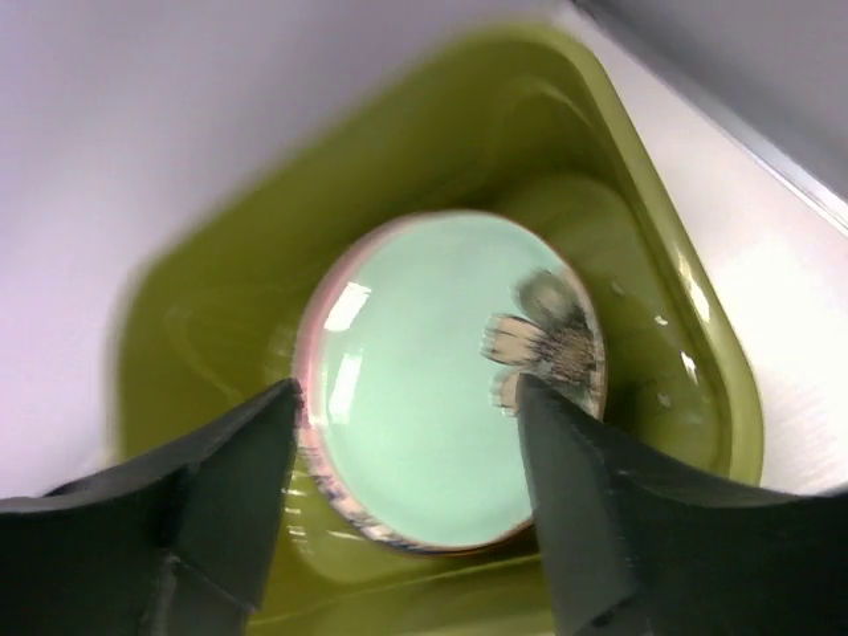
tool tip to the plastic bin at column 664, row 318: 22.5 cm
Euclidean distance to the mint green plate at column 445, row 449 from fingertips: 17.1 cm
